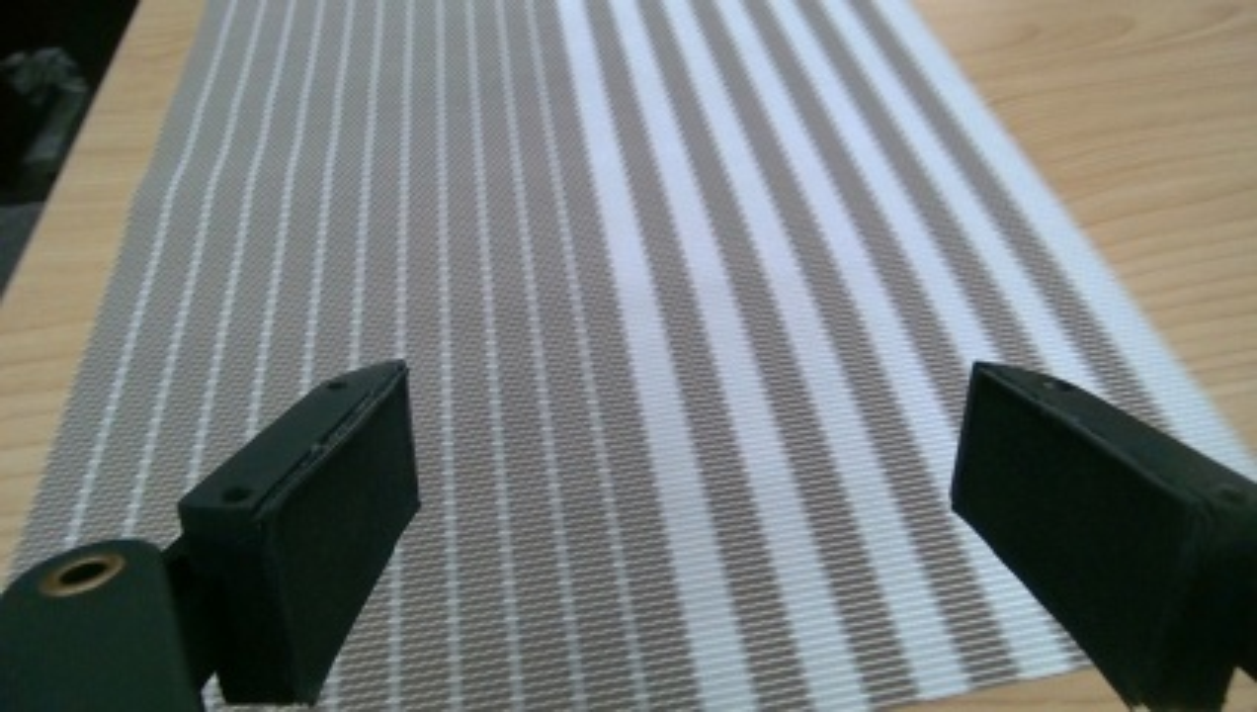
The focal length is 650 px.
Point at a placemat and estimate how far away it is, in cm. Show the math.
Location: (594, 298)
Edge pixels: (87, 356), (1172, 356)
Size in pixels = 1172 - 87 = 1085 px
Real size ≈ 30.3 cm
Distance from the camera = focal length · real size / size in pixels = 650 · 30.3 / 1085 = 18.2 cm
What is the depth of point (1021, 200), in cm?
21.1
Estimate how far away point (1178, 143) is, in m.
0.227
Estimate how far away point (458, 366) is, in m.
0.176
